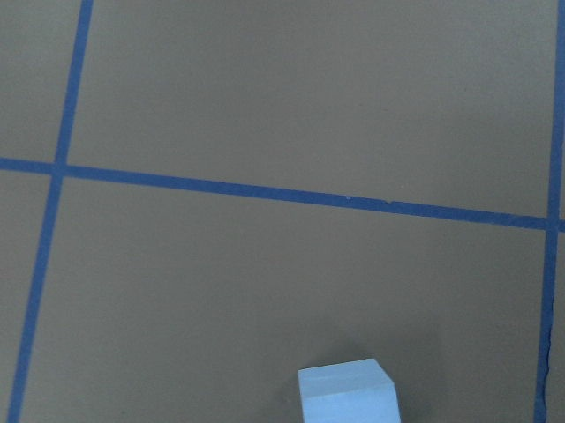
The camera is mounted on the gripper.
**Question:** How much distance separates the camera from the spot at (504, 66)? Say it as you would aloud.
**Answer:** Three hundred forty-four millimetres.

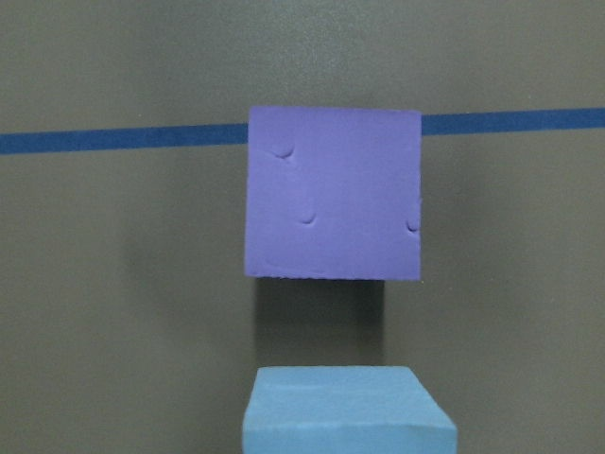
**Question:** How much distance separates the camera from the spot at (35, 122)? Say it as you would aloud.
**Answer:** Two hundred eleven millimetres.

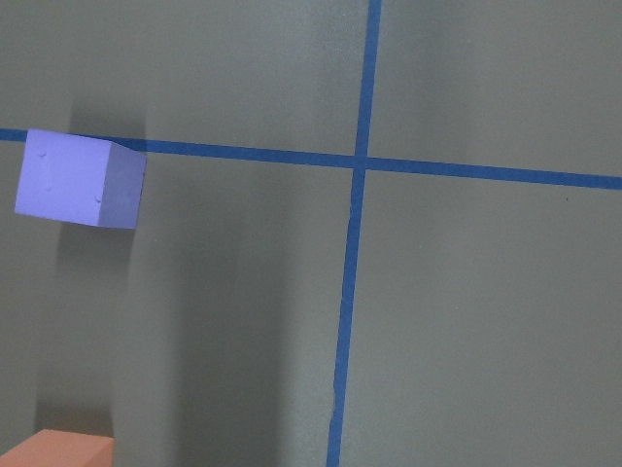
**Question:** How much distance separates the camera from the spot at (355, 231)? Say it as you would aloud.
**Answer:** Three hundred fifty-seven millimetres.

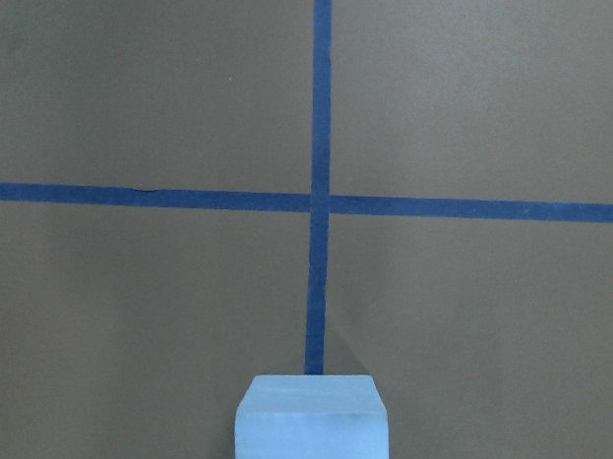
**Question:** How much distance separates the camera from the spot at (363, 189)? Say it as you would aloud.
**Answer:** Two hundred forty-two millimetres.

